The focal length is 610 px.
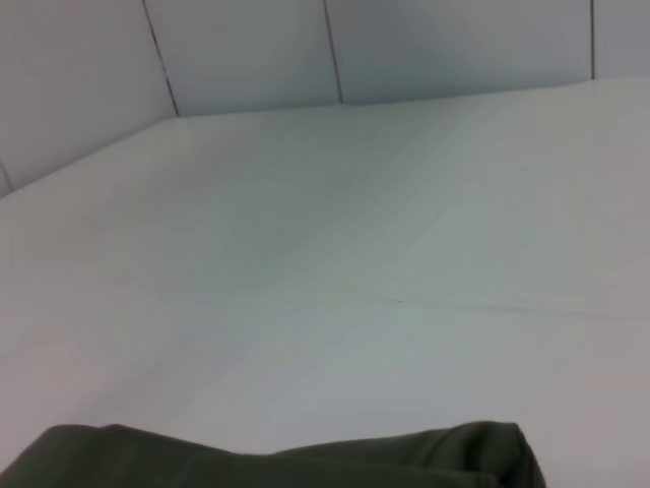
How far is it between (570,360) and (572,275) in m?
0.099

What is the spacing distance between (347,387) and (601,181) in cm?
34.2

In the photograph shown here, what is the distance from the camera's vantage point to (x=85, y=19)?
102.4cm

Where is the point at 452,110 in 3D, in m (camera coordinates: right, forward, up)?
(0.174, 0.888, 0.196)

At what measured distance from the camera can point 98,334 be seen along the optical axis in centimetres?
48.8

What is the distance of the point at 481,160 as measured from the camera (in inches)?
26.64

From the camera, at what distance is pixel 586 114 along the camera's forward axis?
75.1cm

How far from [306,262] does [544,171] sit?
0.262m

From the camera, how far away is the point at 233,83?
3.681 feet

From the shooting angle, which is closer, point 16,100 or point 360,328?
point 360,328

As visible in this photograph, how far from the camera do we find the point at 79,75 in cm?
102.1

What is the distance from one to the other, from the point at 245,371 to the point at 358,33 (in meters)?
0.719

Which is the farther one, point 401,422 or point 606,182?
point 606,182

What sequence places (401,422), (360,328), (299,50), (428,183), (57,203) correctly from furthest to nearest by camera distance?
1. (299,50)
2. (57,203)
3. (428,183)
4. (360,328)
5. (401,422)

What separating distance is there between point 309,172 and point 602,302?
1.408 ft

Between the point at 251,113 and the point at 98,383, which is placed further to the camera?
the point at 251,113

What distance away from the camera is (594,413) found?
31.3 cm

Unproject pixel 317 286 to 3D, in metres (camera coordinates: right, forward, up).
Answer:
(-0.011, 0.490, -0.032)

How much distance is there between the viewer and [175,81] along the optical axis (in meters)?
1.176

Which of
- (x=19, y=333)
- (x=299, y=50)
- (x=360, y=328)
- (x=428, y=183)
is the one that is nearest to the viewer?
(x=360, y=328)

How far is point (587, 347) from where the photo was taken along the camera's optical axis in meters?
0.360

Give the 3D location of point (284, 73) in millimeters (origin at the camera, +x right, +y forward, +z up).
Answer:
(-80, 1067, 299)

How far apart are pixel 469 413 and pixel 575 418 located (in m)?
0.052
